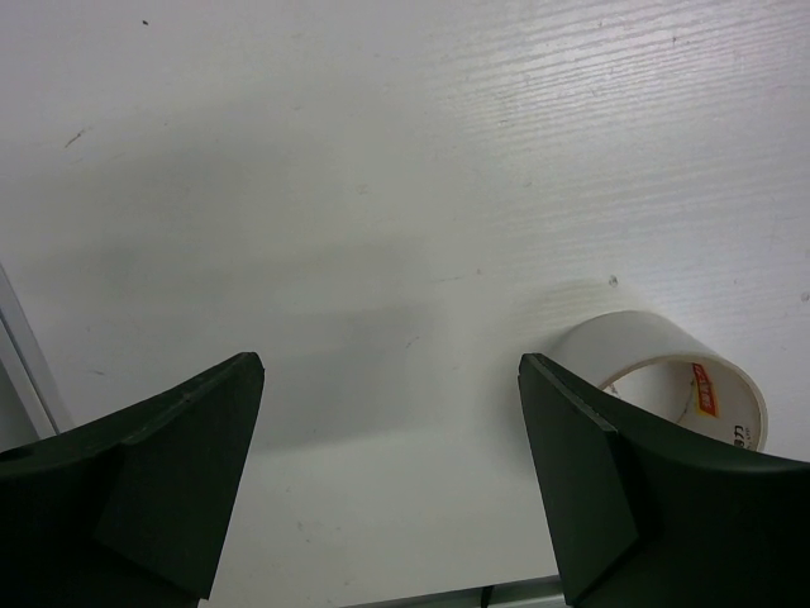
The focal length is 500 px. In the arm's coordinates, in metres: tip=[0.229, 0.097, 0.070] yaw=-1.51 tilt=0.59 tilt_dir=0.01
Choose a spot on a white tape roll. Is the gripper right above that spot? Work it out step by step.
White tape roll: pixel (637, 355)
Spot straight below the gripper: (391, 298)
Error right in the image ≈ 0.094 m
Error up in the image ≈ -0.013 m
Image right, in the arm's axes = (cos(yaw), sin(yaw)) = (cos(-1.51), sin(-1.51)) = (0.061, -0.998)
Image up, in the arm's axes = (-sin(yaw), cos(yaw)) = (0.998, 0.061)
Move = error right · image right + error up · image up = 0.094 · (0.061, -0.998) + (-0.013) · (0.998, 0.061) = (-0.007, -0.095) m
New position = tip + move = (0.229, 0.097) + (-0.007, -0.095) = (0.222, 0.002) m
Distance to move = √((-0.007)² + (-0.095)²) = 0.095 m
Lined up (within 0.02 m)? 0.095 ≥ 0.02, so no
